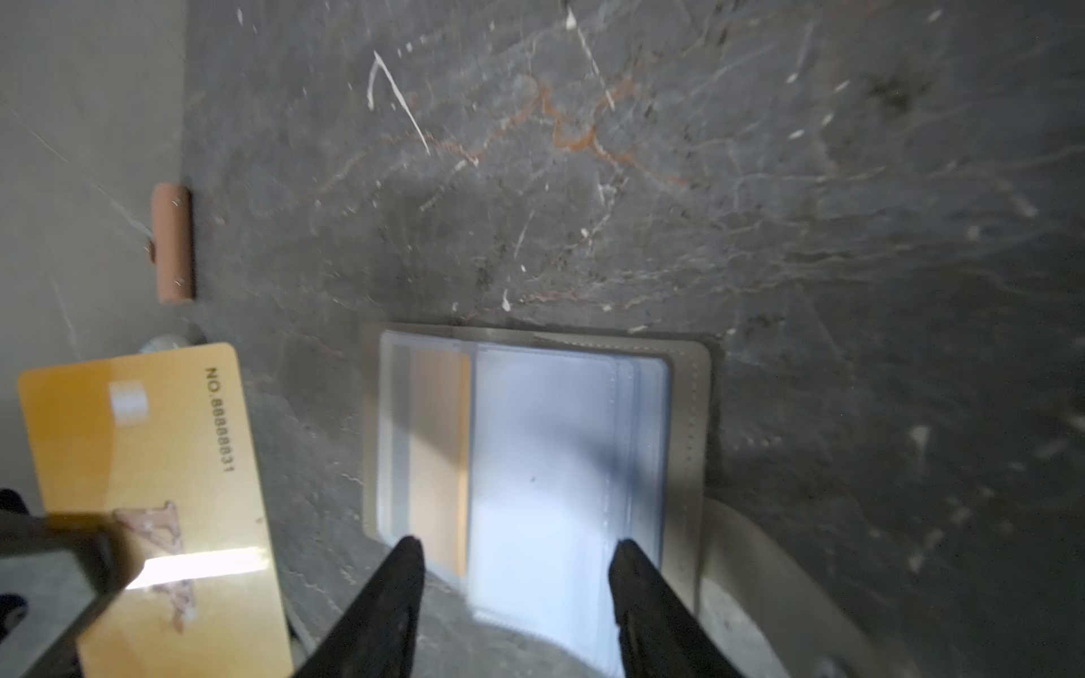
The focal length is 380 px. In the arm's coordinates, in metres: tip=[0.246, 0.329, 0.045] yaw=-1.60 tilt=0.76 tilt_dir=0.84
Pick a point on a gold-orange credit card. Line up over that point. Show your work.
Gold-orange credit card: pixel (137, 425)
Where the gripper would land: (586, 508)
Error right in the picture ≈ -0.078 m
Error up in the picture ≈ 0.030 m
Picture right, in the arm's axes = (cos(yaw), sin(yaw)) = (cos(-1.60), sin(-1.60)) = (-0.029, -1.000)
Picture up, in the arm's axes = (-sin(yaw), cos(yaw)) = (1.000, -0.029)
Move = error right × picture right + error up × picture up = -0.078 × (-0.029, -1.000) + 0.030 × (1.000, -0.029) = (0.032, 0.077) m
New position = tip + move = (0.246, 0.329) + (0.032, 0.077) = (0.278, 0.406) m
Length of the move = √(0.032² + 0.077²) = 0.083 m
Lined up before the move (within 0.02 m)? 0.083 ≥ 0.02, so no
